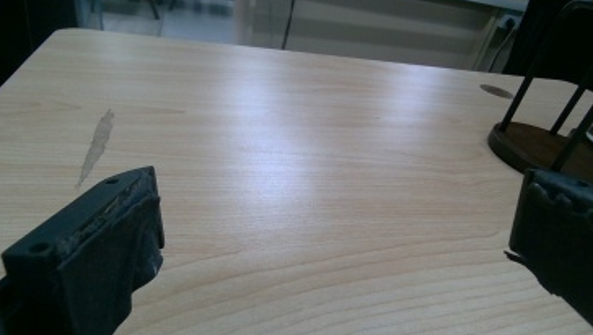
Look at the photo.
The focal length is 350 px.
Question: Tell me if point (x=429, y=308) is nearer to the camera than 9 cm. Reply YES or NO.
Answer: NO

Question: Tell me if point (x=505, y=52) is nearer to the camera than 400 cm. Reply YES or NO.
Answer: YES

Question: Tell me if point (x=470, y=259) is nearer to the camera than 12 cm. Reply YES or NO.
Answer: NO

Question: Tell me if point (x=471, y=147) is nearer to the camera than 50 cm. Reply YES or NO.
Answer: YES

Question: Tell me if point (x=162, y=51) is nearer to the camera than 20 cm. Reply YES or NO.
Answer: NO

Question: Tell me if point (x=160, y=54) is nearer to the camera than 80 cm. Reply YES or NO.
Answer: YES

